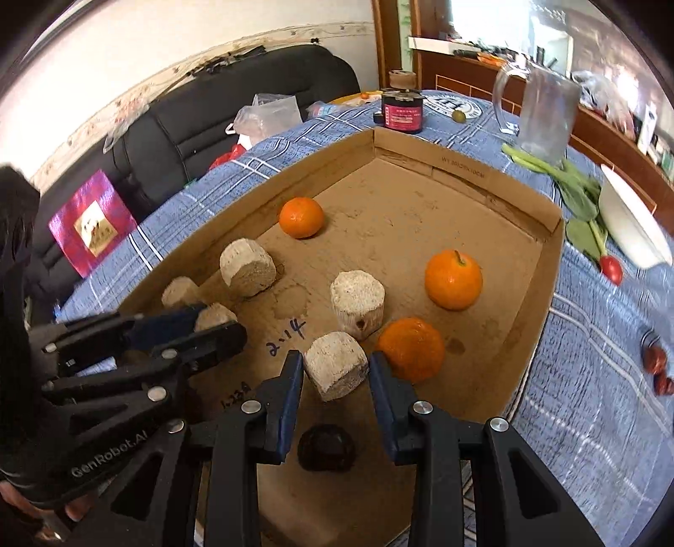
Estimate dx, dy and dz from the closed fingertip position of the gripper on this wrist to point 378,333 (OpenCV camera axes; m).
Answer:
(0.024, -0.012, 0.015)

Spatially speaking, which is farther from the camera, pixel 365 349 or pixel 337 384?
pixel 365 349

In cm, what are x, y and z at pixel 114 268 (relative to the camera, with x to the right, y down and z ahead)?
(-24.0, -2.4, 20.8)

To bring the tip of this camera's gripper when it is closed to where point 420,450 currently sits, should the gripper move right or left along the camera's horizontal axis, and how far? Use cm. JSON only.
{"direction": "right", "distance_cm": 2.5}

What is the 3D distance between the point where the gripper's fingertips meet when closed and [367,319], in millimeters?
27

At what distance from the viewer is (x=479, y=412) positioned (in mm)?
100

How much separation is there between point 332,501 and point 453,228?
0.202m

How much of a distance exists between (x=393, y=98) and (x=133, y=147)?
0.955 meters

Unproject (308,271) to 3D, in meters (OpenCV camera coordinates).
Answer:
(-0.017, -0.013, 0.176)

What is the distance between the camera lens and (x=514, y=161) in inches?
9.52

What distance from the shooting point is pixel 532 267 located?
0.517 ft

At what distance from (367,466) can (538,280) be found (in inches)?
6.29

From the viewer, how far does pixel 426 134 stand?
29.0cm

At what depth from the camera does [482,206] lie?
196mm

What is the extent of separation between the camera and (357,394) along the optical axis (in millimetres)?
128

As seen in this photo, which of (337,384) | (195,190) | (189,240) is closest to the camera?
(337,384)

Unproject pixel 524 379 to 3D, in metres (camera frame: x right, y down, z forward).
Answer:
(0.116, 0.054, 0.118)

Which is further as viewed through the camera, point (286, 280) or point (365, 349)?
point (286, 280)

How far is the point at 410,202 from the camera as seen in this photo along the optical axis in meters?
0.205

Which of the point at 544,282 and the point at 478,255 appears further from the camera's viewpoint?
the point at 478,255

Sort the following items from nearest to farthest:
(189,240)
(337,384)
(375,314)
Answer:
1. (337,384)
2. (375,314)
3. (189,240)

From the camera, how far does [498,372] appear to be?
0.112 m

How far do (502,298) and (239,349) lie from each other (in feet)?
0.551

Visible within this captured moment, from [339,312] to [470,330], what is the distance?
0.081 metres

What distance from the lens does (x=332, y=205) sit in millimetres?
214

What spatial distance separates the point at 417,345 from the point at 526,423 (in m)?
0.091

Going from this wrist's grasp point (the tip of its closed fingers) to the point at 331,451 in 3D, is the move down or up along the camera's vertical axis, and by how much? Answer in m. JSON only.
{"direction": "down", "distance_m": 0.034}
